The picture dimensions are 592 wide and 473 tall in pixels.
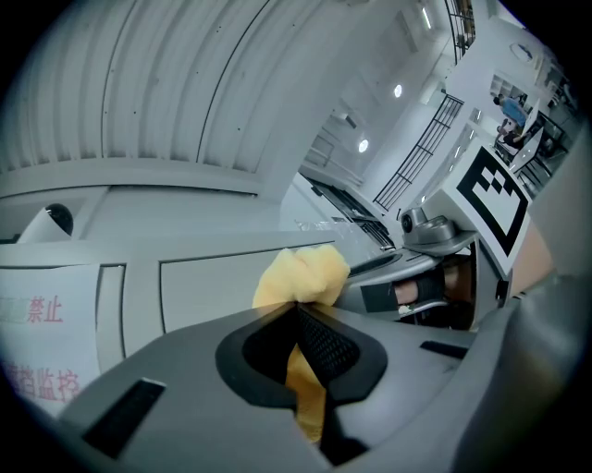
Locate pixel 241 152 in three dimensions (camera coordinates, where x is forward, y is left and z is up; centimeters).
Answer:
(102.0, 43.5, 67.1)

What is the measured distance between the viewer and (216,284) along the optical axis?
10.9cm

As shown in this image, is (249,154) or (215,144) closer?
(215,144)

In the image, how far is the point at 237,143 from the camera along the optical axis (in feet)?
3.096

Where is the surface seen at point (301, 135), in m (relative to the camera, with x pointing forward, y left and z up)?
(0.896, -0.047, 0.722)

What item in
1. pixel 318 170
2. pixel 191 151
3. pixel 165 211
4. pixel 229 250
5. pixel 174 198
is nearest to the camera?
pixel 229 250

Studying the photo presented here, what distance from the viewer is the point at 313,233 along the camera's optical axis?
24.6 cm

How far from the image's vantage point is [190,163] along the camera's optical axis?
835 millimetres

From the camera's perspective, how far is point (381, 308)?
0.254ft

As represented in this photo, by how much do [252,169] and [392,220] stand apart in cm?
124.4

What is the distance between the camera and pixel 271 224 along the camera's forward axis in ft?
3.293

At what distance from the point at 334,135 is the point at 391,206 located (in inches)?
142.73

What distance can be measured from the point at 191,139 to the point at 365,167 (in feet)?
21.809

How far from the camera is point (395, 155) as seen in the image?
15.020 feet

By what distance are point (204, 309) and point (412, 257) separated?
0.540ft

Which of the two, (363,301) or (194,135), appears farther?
(194,135)

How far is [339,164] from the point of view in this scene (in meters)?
4.663
